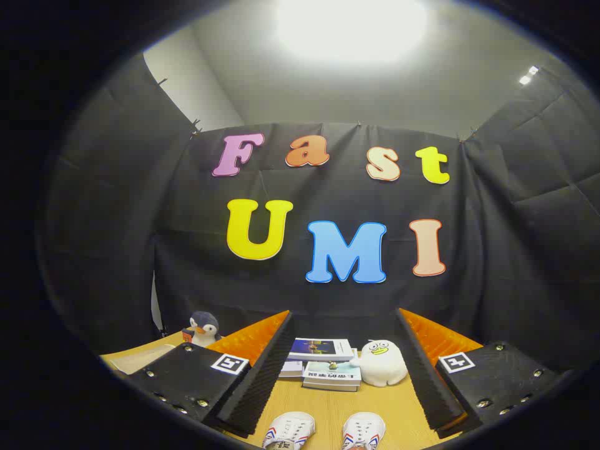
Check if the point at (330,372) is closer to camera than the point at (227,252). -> Yes
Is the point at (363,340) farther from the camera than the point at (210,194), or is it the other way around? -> The point at (210,194)
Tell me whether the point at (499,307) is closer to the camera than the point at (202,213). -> Yes
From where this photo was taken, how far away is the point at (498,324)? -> About 16.8 inches
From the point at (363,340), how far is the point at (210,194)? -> About 47.3 inches
